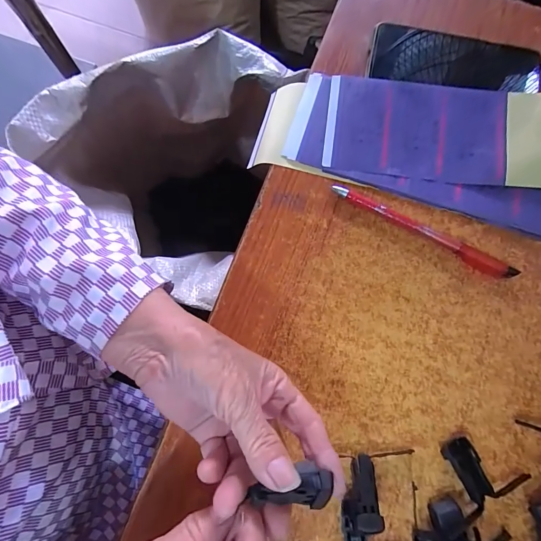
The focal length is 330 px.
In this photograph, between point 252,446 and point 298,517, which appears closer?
point 252,446

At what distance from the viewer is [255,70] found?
41.4 centimetres

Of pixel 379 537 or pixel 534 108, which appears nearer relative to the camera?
pixel 379 537

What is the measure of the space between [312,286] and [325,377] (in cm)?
7.7

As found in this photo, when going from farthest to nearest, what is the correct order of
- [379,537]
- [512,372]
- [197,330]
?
[512,372], [379,537], [197,330]

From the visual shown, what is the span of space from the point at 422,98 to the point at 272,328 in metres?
0.257

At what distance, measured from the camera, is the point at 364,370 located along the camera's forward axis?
27.5cm

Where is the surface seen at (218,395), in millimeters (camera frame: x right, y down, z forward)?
(-30, 72, 189)

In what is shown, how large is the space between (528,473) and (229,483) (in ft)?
0.789

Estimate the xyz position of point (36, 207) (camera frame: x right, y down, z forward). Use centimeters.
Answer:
(-16.2, -4.4, 22.6)

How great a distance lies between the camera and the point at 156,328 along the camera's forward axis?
20.6cm

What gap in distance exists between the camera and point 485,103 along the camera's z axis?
1.003 ft

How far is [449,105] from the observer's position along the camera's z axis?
0.308 metres

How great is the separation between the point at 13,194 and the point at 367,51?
0.344 m

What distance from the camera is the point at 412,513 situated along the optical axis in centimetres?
25.2

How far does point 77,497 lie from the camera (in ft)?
0.921

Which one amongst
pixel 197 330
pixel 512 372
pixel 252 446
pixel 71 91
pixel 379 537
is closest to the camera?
pixel 252 446

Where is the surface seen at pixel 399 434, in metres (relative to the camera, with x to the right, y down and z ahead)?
(0.104, 0.133, 0.265)

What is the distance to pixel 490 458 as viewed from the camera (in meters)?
0.262

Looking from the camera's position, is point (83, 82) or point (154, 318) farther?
point (83, 82)

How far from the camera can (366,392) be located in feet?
0.890

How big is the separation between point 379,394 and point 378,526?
8.8cm

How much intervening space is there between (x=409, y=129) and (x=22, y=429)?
1.321 feet
